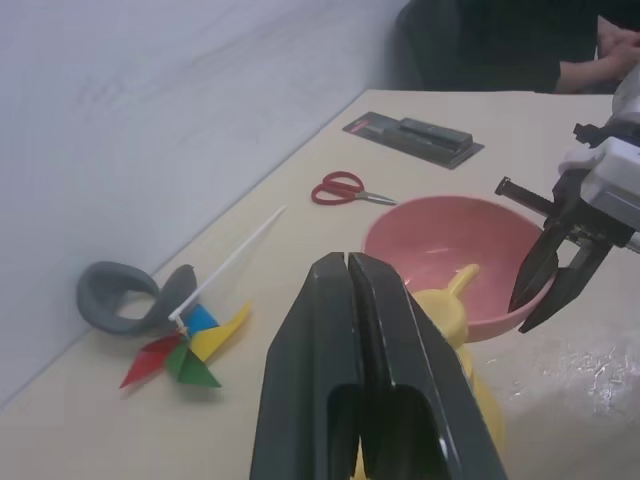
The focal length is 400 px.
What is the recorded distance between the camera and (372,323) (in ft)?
0.22

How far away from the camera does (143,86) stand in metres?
0.59

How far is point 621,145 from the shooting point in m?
0.19

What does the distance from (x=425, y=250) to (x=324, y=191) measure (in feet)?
1.34

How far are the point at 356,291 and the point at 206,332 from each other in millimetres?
450

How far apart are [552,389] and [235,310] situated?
36.6cm

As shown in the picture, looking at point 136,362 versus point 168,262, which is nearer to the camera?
point 136,362

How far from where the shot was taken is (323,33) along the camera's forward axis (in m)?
0.85

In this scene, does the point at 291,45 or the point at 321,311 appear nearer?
the point at 321,311

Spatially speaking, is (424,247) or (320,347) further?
(424,247)

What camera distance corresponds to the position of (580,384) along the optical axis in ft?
1.15

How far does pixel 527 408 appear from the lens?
0.35m

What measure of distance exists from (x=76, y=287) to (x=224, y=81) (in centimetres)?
41.9

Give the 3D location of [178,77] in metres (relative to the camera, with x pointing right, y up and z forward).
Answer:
(-0.221, 0.268, 0.632)

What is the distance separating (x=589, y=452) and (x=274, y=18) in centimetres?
79.8

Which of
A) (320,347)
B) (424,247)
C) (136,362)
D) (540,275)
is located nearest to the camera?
(320,347)

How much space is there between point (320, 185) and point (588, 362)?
1.596 feet

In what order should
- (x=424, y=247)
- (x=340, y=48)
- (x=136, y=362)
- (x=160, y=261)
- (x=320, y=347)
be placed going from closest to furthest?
(x=320, y=347), (x=424, y=247), (x=136, y=362), (x=160, y=261), (x=340, y=48)

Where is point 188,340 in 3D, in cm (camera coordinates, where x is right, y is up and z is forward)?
(-15.8, -12.2, 49.1)

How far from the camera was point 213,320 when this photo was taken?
515mm

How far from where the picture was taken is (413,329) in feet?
0.22

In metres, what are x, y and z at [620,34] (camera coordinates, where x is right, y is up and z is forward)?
(0.738, 0.505, 0.930)

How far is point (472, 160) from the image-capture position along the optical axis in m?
0.65
